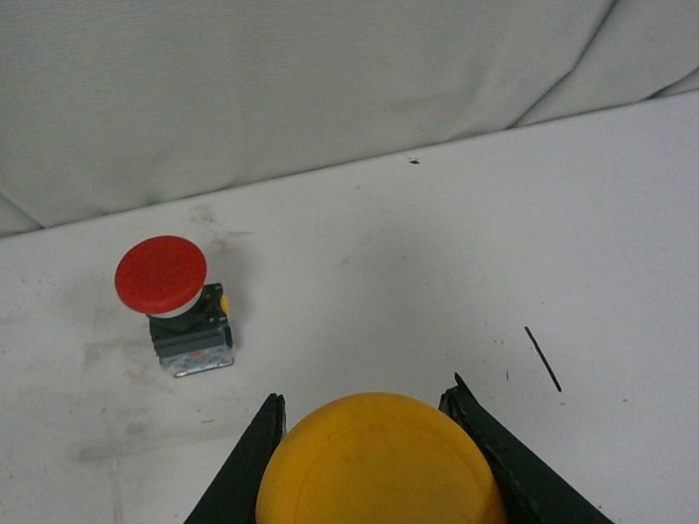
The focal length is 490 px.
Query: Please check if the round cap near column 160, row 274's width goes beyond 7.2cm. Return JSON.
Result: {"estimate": false}
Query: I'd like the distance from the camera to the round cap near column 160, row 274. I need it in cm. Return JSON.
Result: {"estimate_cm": 20.2}
